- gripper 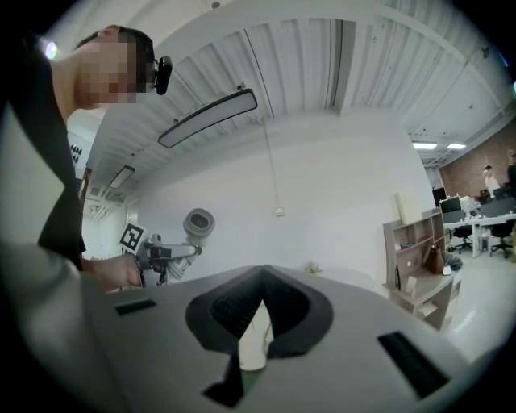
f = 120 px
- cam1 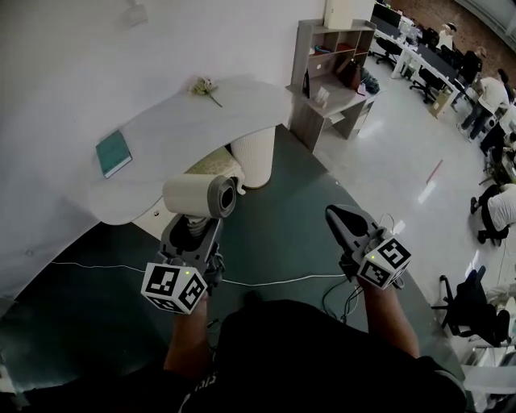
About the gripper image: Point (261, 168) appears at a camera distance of 1.36 m.
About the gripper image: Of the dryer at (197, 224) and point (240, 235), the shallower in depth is the dryer at (197, 224).
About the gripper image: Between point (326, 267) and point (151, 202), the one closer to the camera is point (326, 267).
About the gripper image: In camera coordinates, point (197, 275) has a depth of 1.34 m.
